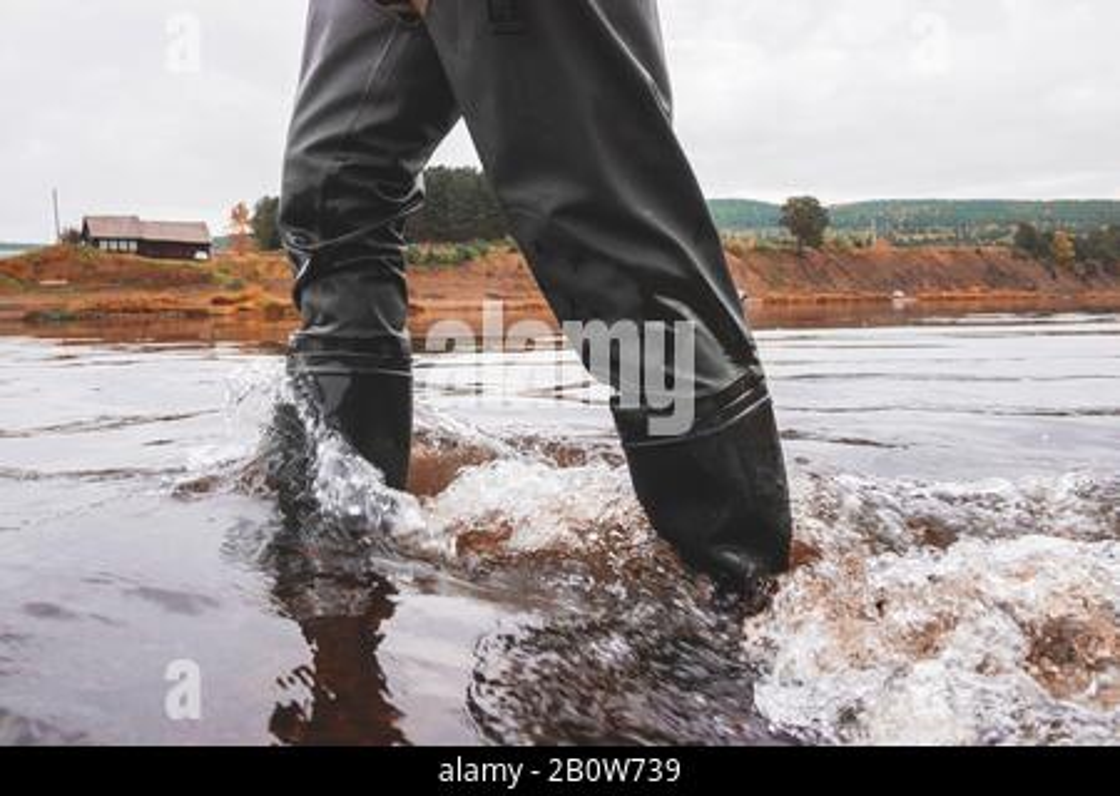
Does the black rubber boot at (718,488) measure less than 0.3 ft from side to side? No.
